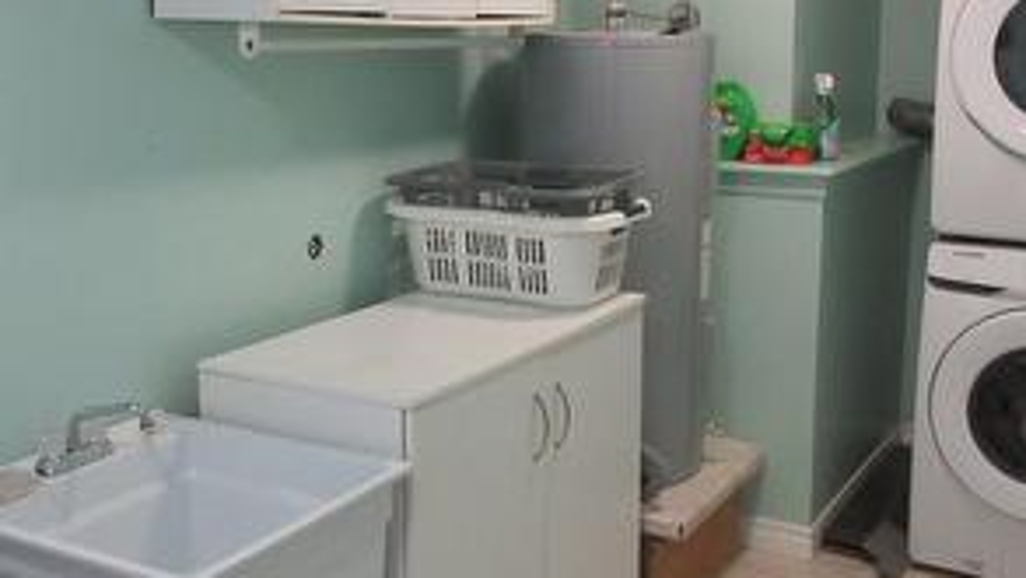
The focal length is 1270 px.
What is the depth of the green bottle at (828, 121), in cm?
360.9
